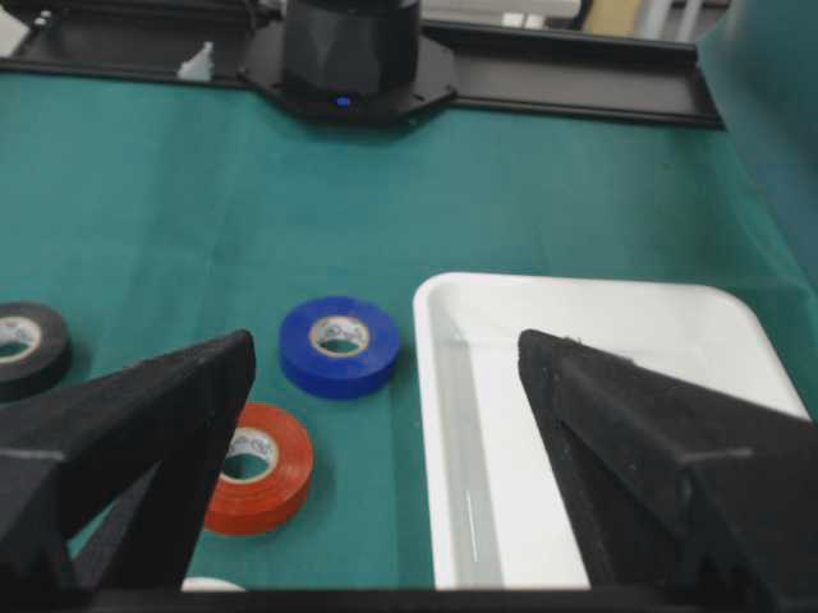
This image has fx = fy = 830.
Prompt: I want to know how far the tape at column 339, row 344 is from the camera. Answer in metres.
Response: 0.518 metres

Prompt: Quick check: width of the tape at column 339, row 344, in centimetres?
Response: 7.0 centimetres

